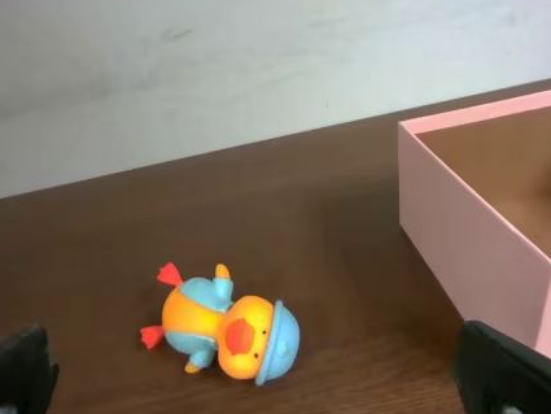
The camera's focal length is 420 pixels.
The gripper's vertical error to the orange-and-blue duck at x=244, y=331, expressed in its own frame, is 5 inches down.
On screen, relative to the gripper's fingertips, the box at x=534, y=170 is higher.
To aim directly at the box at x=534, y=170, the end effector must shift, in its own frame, down.
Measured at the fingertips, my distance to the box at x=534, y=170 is 14 inches.
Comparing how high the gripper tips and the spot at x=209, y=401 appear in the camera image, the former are higher.
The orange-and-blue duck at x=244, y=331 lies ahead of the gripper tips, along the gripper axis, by 5 inches.
